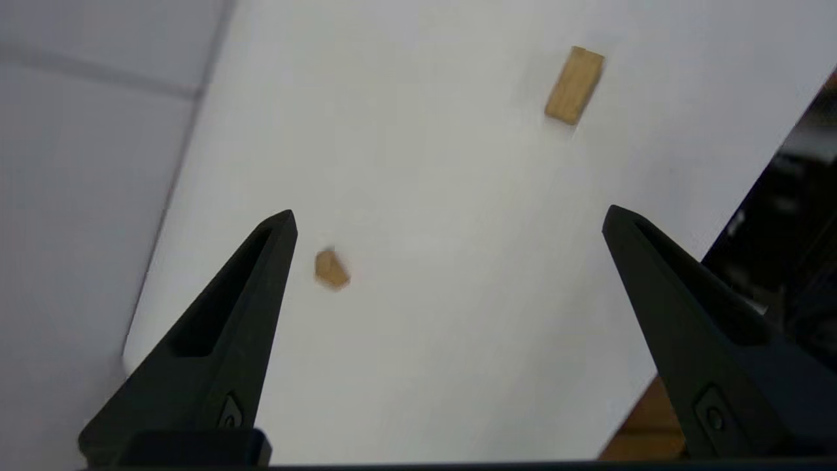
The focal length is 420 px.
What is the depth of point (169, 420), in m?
0.063
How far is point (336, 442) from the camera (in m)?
0.532
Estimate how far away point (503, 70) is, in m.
0.412
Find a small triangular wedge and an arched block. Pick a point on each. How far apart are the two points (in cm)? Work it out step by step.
Small triangular wedge: at (331, 268), depth ≈ 49.2 cm
Arched block: at (575, 86), depth ≈ 36.4 cm
Difference across the image ≈ 29.1 cm
Depth difference = 49.2 − 36.4 = 12.8 cm
Straight-line distance = √(difference across the image² + depth difference²) = √(29.1² + 12.8²) = 31.8 cm
